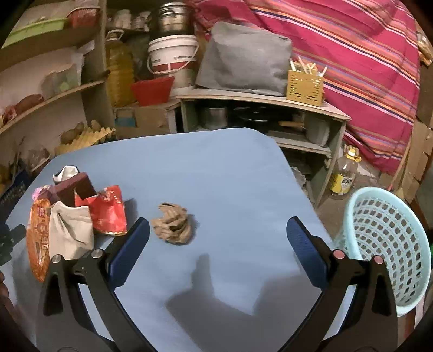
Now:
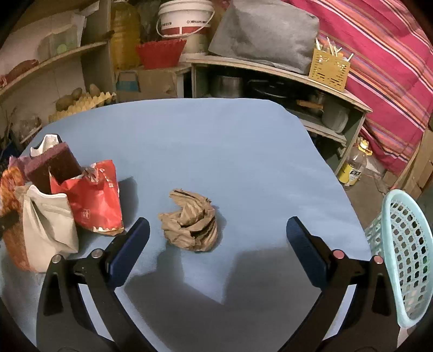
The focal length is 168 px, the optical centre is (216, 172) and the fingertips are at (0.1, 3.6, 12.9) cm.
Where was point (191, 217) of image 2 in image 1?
[170, 218]
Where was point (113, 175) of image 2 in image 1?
[120, 195]
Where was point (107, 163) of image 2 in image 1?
[115, 187]
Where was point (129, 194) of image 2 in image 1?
[131, 209]
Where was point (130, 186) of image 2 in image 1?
[132, 204]
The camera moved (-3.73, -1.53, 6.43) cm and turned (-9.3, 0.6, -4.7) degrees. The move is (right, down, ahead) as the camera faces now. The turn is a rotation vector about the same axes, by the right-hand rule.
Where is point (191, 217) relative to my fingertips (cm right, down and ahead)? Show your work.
In image 1: (170, 218)
Lens distortion: small
Without the rotation = (170, 218) rotated by (9.3, -0.6, 4.7) degrees = (167, 186)
Parallax in y = 186 − 217 = -31 px
Pixels from centre = 186 − 172 = 14 px
Depth = (focal length × move down − pixels from centre × move ahead) ÷ parallax = (168 × (-1.53) − 14 × 6.43) ÷ (-31) = (-257.04 − 90.02) ÷ (-31) = -347.06 ÷ (-31) = 11.2 cm
Right of the camera = (x − centre x) × depth ÷ focal length = (191 − 216) × 11.2 ÷ 168 = -1.7 cm
Down from the camera = (y − centre y) × depth ÷ focal length = (217 − 172) × 11.2 ÷ 168 = 3.0 cm
Offset = (right, down, depth) − fingertips = (-1.7, 3.0, 11.2) − (0.1, 3.6, 12.9) = (-1.8, -0.6, -1.7) cm
Between the fingers? yes
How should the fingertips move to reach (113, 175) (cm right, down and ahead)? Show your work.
In image 1: (120, 195)
Lens distortion: too large to triangulate
Depth by eye ≈ 14.2 cm
Right of the camera ≈ -10.0 cm
Down from the camera ≈ 0.3 cm
Offset = (right, down, depth) − fingertips = (-10.0, 0.3, 14.2) − (0.1, 3.6, 12.9) = (-10.1, -3.3, 1.3) cm
Between the fingers? no
